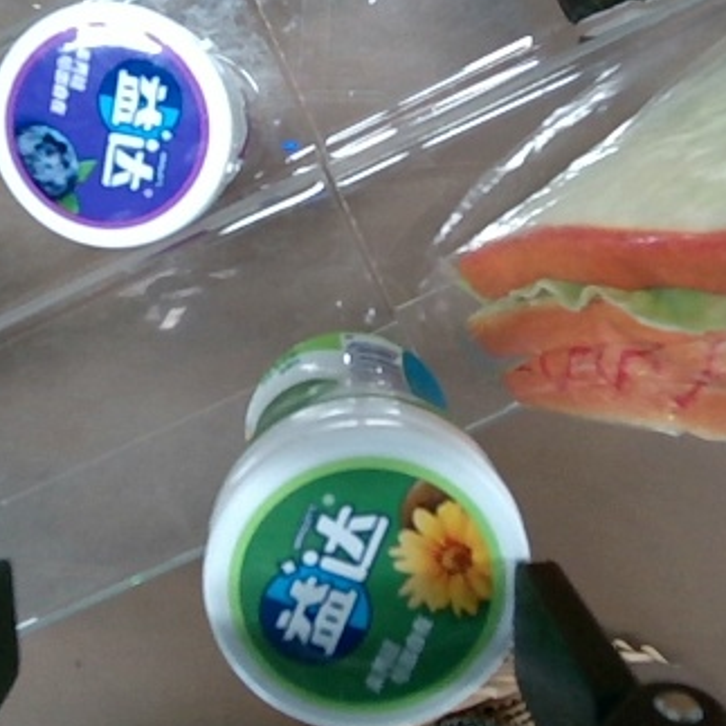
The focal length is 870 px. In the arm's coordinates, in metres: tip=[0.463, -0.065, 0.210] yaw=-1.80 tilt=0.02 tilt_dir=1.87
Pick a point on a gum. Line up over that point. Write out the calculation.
Gum: pixel (365, 599)
Going straight down, the gripper lands at: (272, 568)
Error right in the image ≈ 0.016 m
Error up in the image ≈ 0.001 m
Image right, in the arm's axes = (cos(yaw), sin(yaw)) = (cos(-1.80), sin(-1.80)) = (-0.227, -0.974)
Image up, in the arm's axes = (-sin(yaw), cos(yaw)) = (0.974, -0.227)
Move = error right × image right + error up × image up = 0.016 × (-0.227, -0.974) + 0.001 × (0.974, -0.227) = (-0.003, -0.016) m
Goal = tip + move = (0.463, -0.065) + (-0.003, -0.016) = (0.460, -0.081) m
Length of the move = √((-0.003)² + (-0.016)²) = 0.016 m
Already lined up (within 0.02 m)? 0.016 < 0.02, so yes
